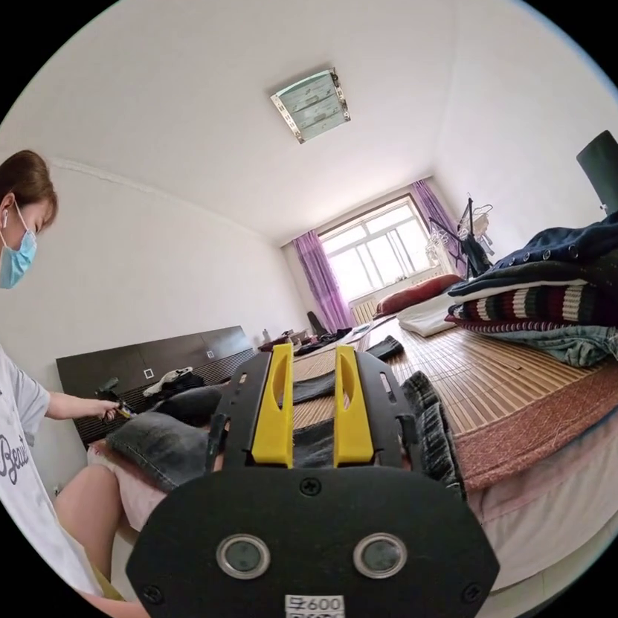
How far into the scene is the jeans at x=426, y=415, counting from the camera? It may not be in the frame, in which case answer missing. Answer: Around 18 centimeters
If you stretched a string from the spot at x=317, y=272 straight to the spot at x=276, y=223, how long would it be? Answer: Around 151 centimeters
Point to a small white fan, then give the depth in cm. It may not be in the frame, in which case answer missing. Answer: missing
